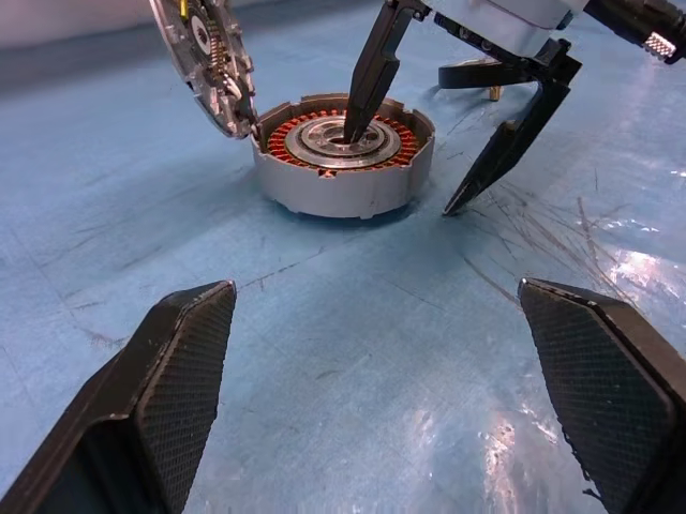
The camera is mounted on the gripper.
Q: Let me know the depth of the spot at 507,36.
A: approx. 15.5cm
Q: How far is the spot at 321,126 located from the spot at 221,292?
A: approx. 16.2cm
Q: From the viewpoint of this shot, is the spot at 12,182 under 10cm away? Reply YES or NO.
A: NO
